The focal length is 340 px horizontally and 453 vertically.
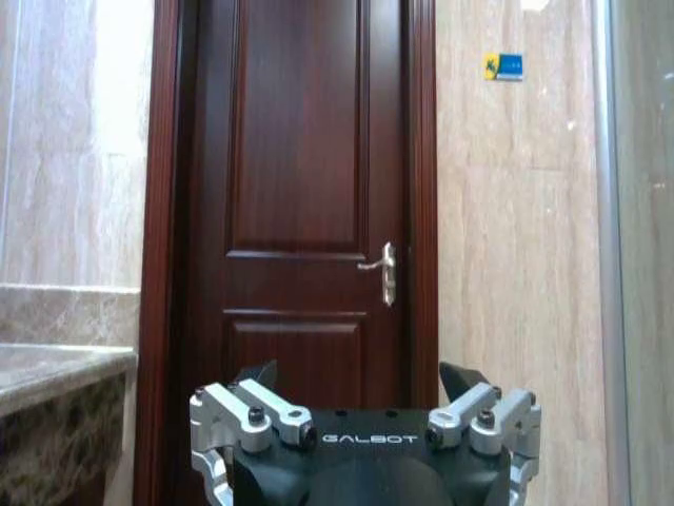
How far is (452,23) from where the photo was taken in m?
1.065

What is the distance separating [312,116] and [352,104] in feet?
0.442

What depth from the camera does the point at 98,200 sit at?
96.7 centimetres

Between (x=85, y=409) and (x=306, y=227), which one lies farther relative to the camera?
(x=306, y=227)

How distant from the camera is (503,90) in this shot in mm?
1058

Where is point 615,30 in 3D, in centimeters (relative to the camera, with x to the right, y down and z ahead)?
(85.2, -52.8, 106.7)

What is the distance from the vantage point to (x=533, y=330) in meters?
1.001

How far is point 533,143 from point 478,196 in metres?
0.219

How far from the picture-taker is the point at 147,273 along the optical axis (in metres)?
0.932

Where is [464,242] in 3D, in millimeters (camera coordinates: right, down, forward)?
(363, -30, 1012)

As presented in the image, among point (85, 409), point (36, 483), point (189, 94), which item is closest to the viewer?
point (36, 483)

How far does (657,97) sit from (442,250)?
778 millimetres

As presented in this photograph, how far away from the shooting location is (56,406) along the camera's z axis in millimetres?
676

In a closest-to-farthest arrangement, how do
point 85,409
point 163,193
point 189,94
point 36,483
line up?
point 36,483 < point 85,409 < point 163,193 < point 189,94

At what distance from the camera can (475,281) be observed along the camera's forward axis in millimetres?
1004

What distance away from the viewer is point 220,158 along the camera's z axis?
1088 millimetres

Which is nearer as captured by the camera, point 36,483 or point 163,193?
point 36,483

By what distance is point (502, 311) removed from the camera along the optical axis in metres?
1.001

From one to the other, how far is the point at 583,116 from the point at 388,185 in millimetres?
626

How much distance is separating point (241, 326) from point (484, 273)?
2.428 feet

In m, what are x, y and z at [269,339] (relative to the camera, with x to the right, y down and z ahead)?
(-0.224, 0.192, 1.056)

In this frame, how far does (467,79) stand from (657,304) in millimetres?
762
